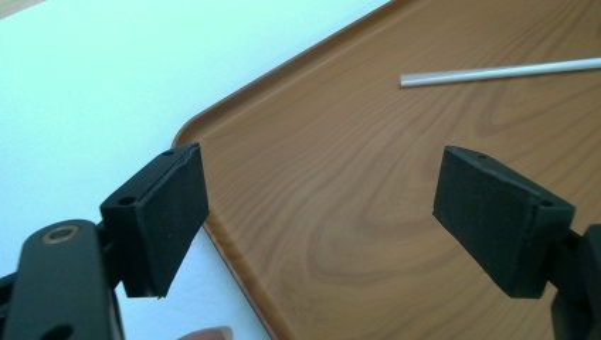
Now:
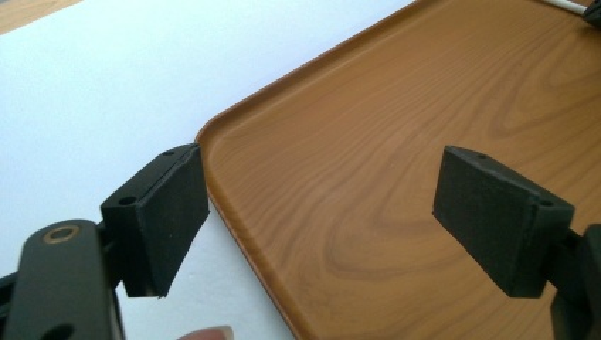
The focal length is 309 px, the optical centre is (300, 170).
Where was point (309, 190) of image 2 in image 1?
[292, 191]
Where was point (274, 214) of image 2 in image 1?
[256, 217]
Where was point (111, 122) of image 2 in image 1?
[87, 123]
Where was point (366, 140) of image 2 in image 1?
[351, 139]
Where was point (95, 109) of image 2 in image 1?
[71, 110]
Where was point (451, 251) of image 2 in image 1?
[438, 252]
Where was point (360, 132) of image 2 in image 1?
[345, 130]
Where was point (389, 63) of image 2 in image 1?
[374, 58]
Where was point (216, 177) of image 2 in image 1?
hidden
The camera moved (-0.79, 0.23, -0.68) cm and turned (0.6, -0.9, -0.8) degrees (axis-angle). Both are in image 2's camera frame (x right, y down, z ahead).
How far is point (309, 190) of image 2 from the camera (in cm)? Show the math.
In image 1: (292, 191)
Lens distortion: small
With the camera's turn undone = (292, 191) rotated by (-0.6, 0.9, 0.8) degrees = (297, 194)
Disparity in x = 297 - 309 = -12 px
Pixels from centre = 297 - 300 = -3 px
Depth = (focal length * move right - pixels from centre * move ahead) / disparity = (309 * (-0.79) - (-3) * (-0.68)) / (-12) = (-244.11 - 2.04) / (-12) = -246.15 / (-12) = 20.5 cm
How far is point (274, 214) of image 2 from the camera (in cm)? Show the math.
In image 1: (256, 217)
Lens distortion: small
With the camera's turn undone = (256, 217) rotated by (-0.6, 0.9, 0.8) degrees = (260, 220)
Disparity in x = 260 - 274 = -14 px
Pixels from centre = 260 - 300 = -40 px
Depth = (focal length * move right - pixels from centre * move ahead) / disparity = (309 * (-0.79) - (-40) * (-0.68)) / (-14) = (-244.11 - 27.2) / (-14) = -271.31 / (-14) = 19.4 cm
